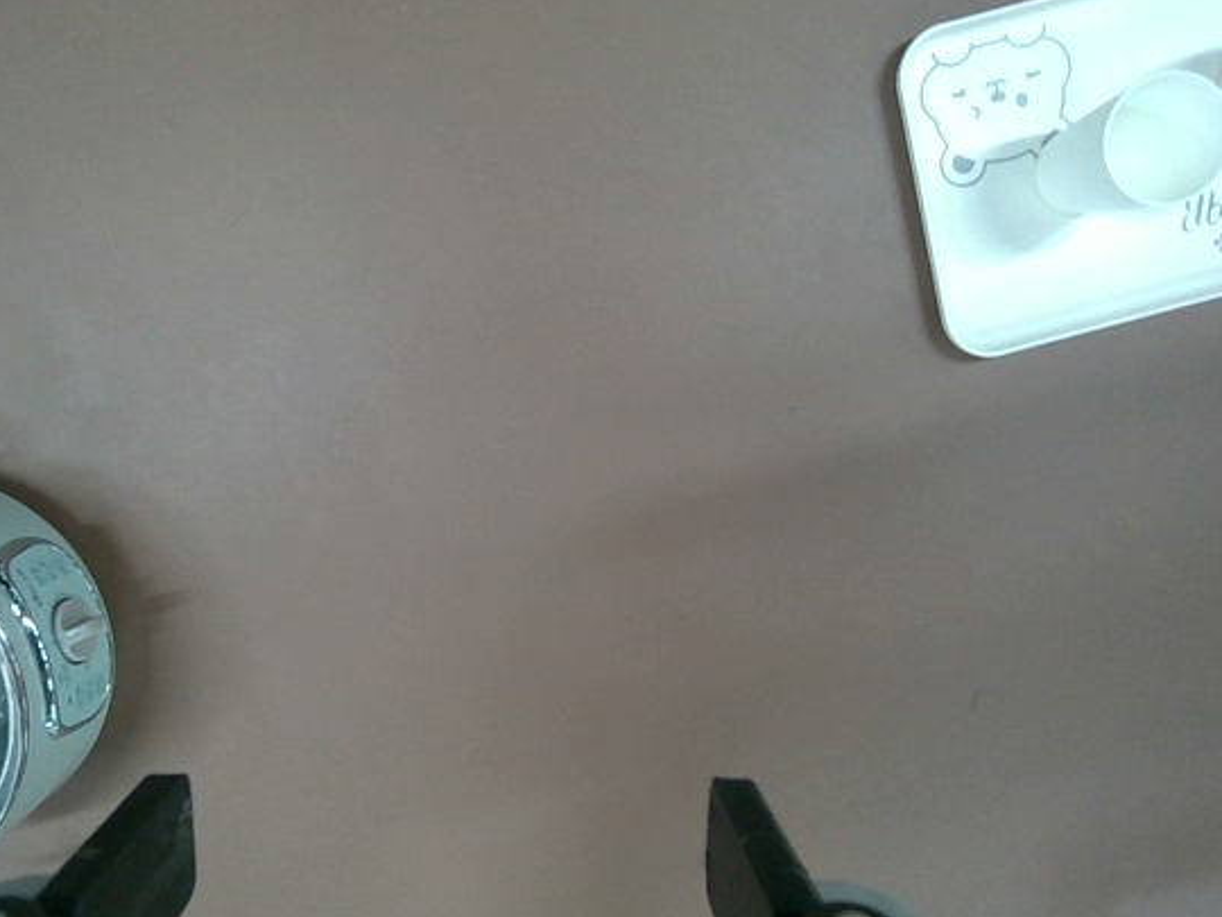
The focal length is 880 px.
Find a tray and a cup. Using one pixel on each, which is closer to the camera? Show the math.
Tray: at (1042, 281), depth ≈ 59.9 cm
Cup: at (1152, 146), depth ≈ 53.1 cm
Depths: 53.1 < 59.9
Closer: cup
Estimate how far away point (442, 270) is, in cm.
59.2
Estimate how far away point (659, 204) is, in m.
0.589
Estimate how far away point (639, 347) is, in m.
0.602
